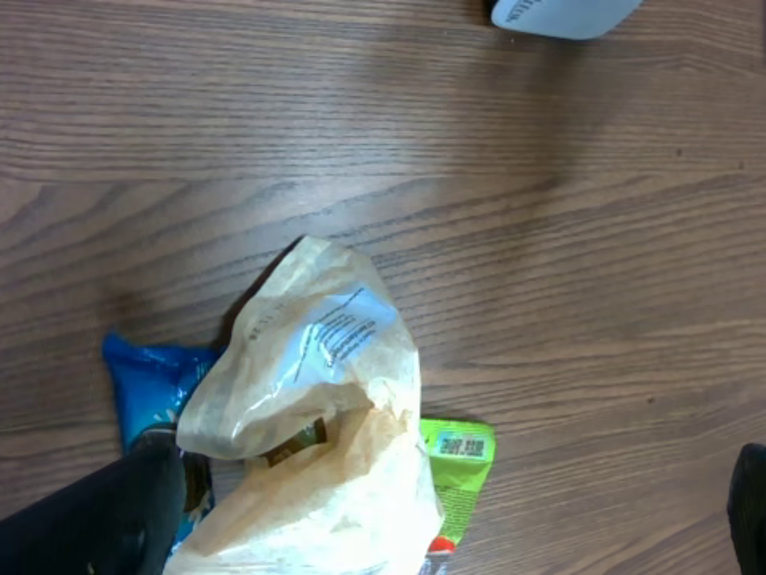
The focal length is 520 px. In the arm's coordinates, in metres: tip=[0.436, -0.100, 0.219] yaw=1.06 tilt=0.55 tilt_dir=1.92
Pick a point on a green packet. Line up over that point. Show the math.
Green packet: pixel (458, 440)
Going straight down, the gripper lands at: (320, 345)
Gap right in the image ≈ 0.095 m
Gap up in the image ≈ -0.074 m
Image right, in the arm's axes = (cos(yaw), sin(yaw)) = (cos(1.06), sin(1.06)) = (0.489, 0.872)
Image up, in the arm's axes = (-sin(yaw), cos(yaw)) = (-0.872, 0.489)
Move = gap right * image right + gap up * image up = 0.095 * (0.489, 0.872) + (-0.074) * (-0.872, 0.489) = (0.111, 0.047) m
Goal = tip + move = (0.436, -0.100) + (0.111, 0.047) = (0.547, -0.053) m
Length of the move = sqrt(0.111^2 + 0.047^2) = 0.121 m
Lined up already (within 0.02 m)? 0.121 >= 0.02, so no
